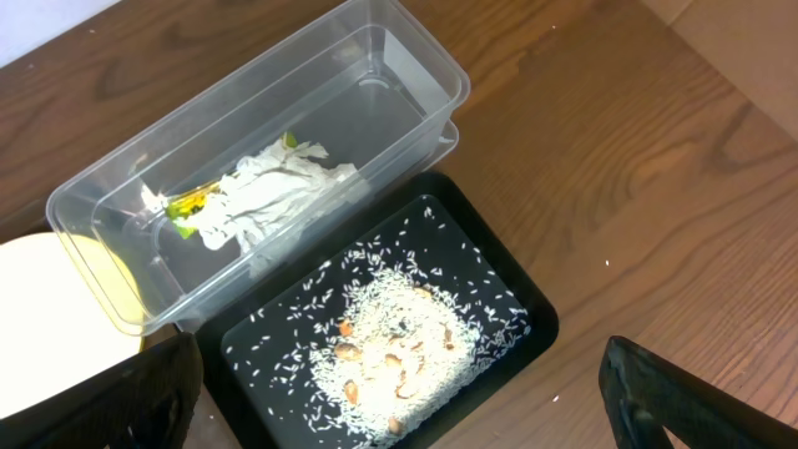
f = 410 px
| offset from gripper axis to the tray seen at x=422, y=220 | Right: 24 millimeters; down: 92 millimeters. |
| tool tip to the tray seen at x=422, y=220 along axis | 291 millimeters. |
